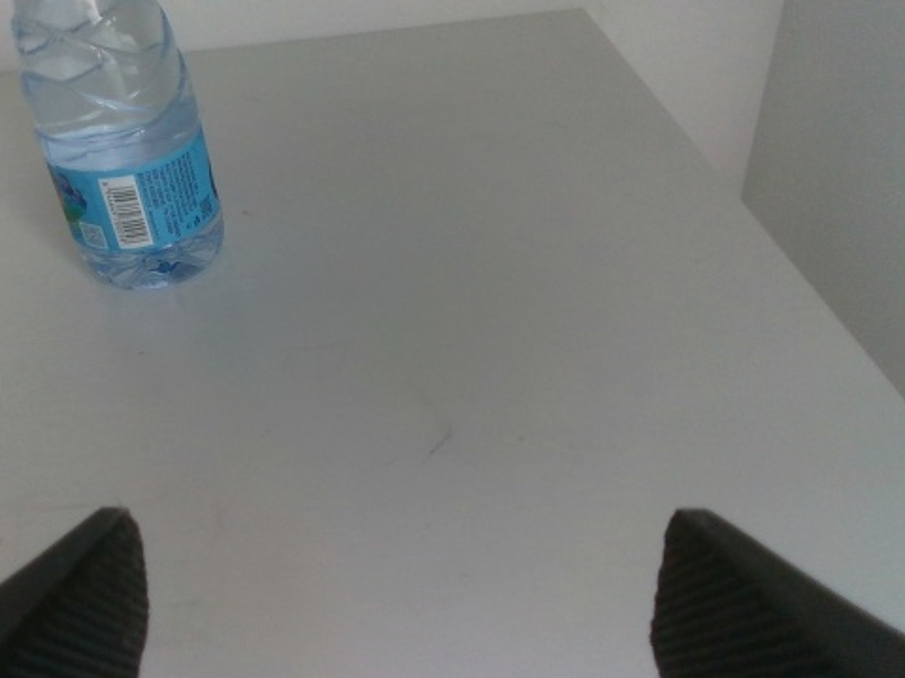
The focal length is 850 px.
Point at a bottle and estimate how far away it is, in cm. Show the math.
Pixel: (108, 95)
Edge pixels: (47, 155), (197, 112)
Size in the image = √((197 − 47)² + (155 − 112)²) = 156 px
Actual size ≈ 6.3 cm
Depth = focal length × actual size / size in the image = 850 × 6.3 / 156 = 34.3 cm
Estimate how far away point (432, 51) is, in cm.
58.0
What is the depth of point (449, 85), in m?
0.534
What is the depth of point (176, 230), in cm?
36.6
